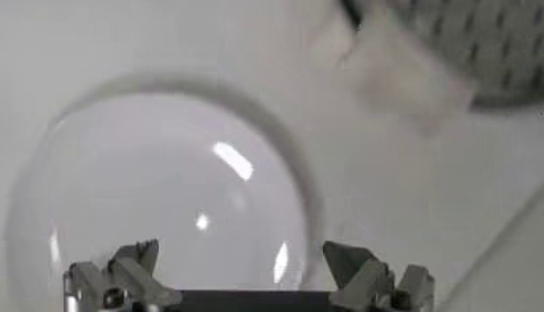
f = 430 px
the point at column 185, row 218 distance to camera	46.2 cm
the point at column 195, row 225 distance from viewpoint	46.4 cm
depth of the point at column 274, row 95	46.7 cm
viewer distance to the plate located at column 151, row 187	45.0 cm
